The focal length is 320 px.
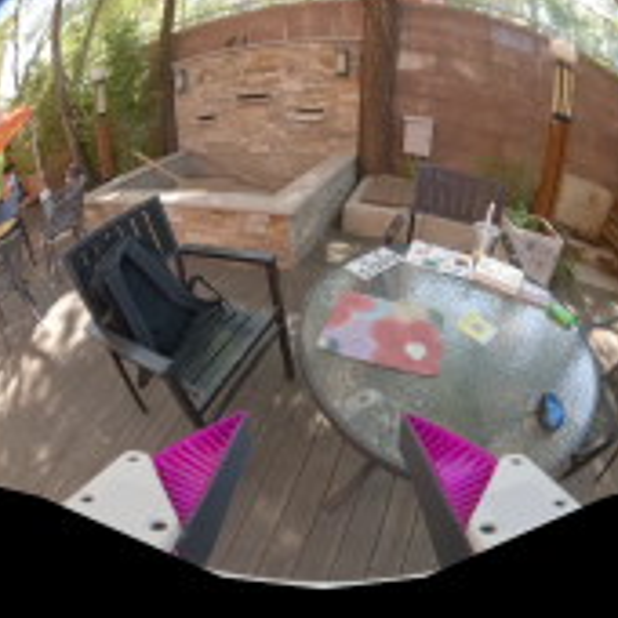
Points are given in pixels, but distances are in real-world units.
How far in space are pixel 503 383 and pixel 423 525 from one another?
2.471 feet

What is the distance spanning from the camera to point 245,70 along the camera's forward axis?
288.7cm

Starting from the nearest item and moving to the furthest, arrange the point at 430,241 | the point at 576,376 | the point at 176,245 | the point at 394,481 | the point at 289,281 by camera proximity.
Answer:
the point at 576,376 < the point at 394,481 < the point at 176,245 < the point at 289,281 < the point at 430,241

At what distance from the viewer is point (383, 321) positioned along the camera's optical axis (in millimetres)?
708

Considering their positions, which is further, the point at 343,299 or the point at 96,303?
the point at 96,303

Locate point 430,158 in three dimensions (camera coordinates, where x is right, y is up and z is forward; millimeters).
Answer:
(1376, 1721, 3150)

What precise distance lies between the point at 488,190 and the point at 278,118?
2.81m

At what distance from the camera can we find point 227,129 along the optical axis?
345.3 centimetres

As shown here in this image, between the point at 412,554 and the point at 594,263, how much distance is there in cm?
331.5

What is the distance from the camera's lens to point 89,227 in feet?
8.87

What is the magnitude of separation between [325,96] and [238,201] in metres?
1.87

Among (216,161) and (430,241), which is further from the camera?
(216,161)

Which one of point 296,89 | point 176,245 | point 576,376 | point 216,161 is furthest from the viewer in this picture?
point 216,161

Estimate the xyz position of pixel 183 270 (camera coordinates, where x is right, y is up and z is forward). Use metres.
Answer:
(-0.536, 0.160, 1.280)

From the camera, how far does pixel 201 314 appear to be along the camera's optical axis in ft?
4.01

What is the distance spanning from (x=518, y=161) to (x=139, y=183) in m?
4.38

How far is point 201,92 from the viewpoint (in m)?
3.18

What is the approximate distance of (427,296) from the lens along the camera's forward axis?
0.78 metres

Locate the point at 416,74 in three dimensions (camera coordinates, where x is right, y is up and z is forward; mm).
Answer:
(1125, 2526, 2580)

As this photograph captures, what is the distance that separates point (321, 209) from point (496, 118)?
233.8 cm

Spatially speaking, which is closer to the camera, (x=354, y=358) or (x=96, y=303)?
(x=354, y=358)

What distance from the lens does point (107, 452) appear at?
1.14 m

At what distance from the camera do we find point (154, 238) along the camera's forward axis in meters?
1.16
